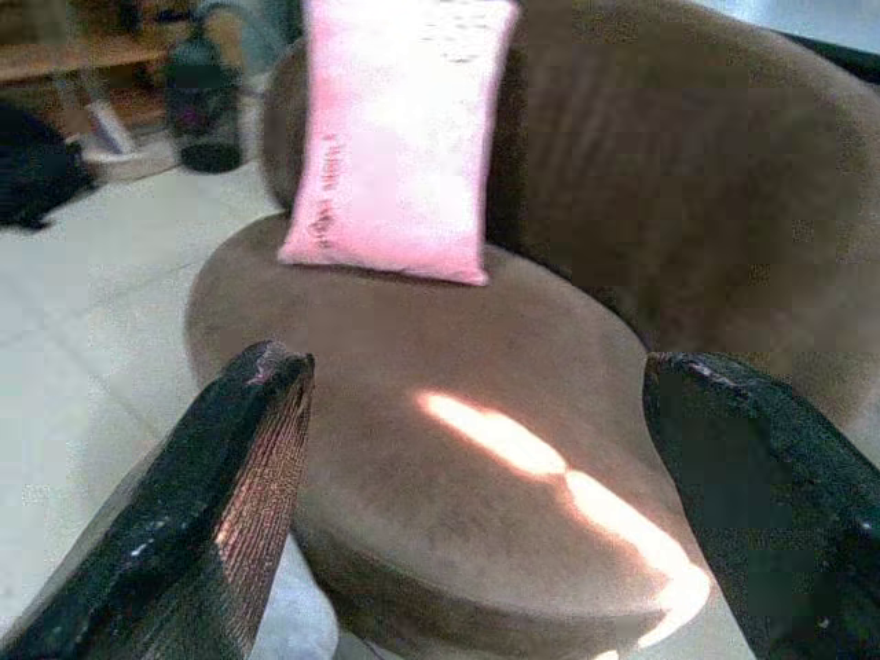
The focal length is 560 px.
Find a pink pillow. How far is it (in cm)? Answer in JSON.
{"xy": [404, 72], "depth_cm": 66.2}
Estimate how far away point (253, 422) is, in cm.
7.0
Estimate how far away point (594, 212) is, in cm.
76.0
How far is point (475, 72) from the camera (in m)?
0.681
